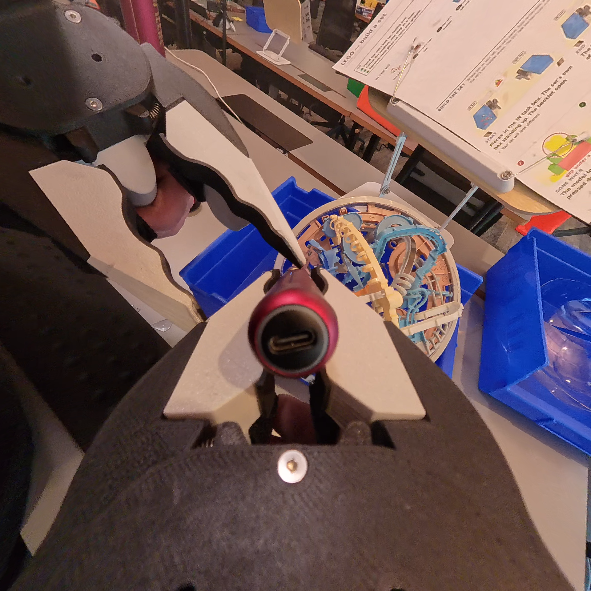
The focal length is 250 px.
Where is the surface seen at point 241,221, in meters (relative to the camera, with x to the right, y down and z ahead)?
(-0.035, -0.048, 0.160)

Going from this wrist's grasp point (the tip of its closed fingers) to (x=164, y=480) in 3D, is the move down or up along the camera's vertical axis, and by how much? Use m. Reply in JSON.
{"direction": "down", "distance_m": 0.050}

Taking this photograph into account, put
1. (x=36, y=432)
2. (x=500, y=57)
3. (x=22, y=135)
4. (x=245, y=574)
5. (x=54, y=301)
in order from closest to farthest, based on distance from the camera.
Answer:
(x=245, y=574), (x=22, y=135), (x=36, y=432), (x=54, y=301), (x=500, y=57)

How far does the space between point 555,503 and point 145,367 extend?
47.5 centimetres

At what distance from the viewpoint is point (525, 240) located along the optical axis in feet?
1.351

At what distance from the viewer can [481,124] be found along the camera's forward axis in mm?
324

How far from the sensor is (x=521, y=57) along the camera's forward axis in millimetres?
315

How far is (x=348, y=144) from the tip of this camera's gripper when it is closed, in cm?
226.6

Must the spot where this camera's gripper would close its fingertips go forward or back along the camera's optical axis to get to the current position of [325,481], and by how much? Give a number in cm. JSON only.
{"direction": "back", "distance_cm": 10.5}

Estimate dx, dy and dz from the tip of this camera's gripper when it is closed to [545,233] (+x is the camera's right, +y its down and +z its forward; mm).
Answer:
(412, -87, 256)

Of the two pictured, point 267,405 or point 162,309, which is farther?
point 162,309

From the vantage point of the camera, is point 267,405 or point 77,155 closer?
point 267,405

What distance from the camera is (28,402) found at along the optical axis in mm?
221

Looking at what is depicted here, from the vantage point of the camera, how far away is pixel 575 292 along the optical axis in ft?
1.322

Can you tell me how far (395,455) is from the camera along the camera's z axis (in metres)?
0.051

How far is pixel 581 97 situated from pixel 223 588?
1.702 ft

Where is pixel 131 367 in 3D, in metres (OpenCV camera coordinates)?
(-0.160, 0.071, 0.243)

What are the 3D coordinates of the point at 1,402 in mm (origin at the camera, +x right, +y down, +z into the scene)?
(-250, 91, 211)

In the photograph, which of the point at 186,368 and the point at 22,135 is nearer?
the point at 186,368

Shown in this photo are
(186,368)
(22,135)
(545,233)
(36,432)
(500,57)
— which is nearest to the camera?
(186,368)

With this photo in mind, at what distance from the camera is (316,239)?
274 millimetres

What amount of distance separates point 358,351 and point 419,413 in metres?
0.024

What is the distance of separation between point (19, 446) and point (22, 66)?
0.858 ft

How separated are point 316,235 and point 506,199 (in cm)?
26.4

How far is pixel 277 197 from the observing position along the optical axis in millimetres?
319

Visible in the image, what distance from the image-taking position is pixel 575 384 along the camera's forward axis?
1.066ft

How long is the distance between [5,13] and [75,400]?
0.248 meters
